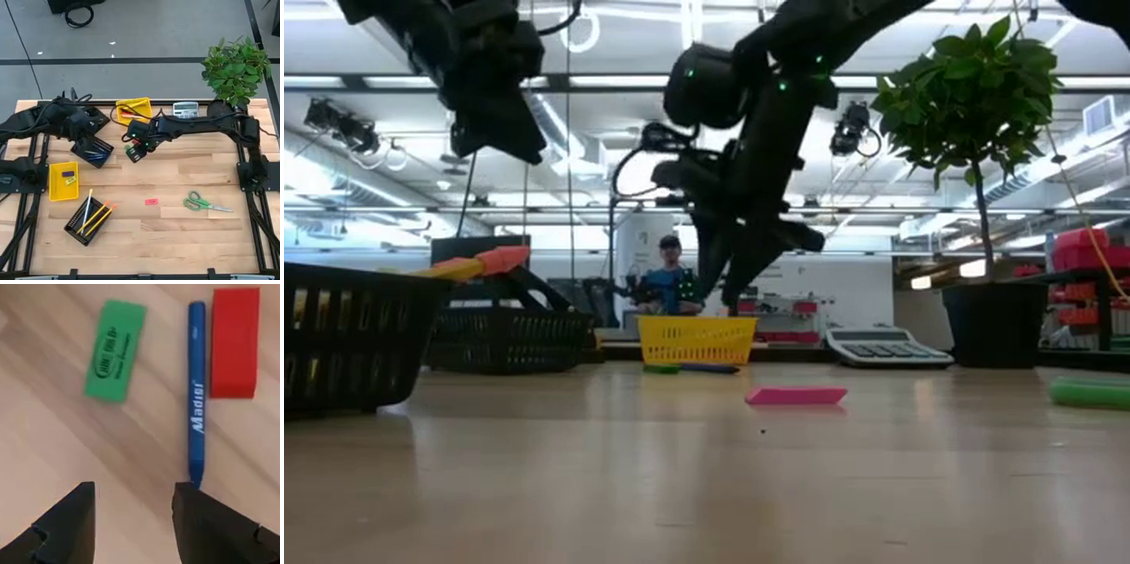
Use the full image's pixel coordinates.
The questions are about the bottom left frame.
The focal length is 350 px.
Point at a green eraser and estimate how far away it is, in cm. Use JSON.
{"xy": [115, 353], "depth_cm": 17.0}
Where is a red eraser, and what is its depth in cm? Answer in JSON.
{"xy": [235, 327], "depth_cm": 15.9}
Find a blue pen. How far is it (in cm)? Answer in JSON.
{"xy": [195, 391], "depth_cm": 16.3}
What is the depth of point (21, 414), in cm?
18.6
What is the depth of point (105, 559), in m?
0.18
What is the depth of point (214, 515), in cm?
8.1
